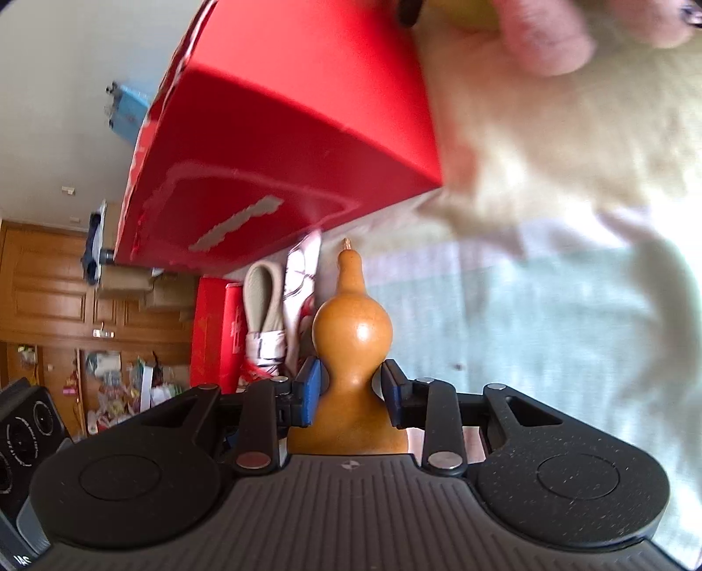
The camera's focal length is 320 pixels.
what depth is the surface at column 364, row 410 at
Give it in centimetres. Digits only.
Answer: 11.6
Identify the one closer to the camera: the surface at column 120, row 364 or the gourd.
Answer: gourd
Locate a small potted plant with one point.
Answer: Not visible.
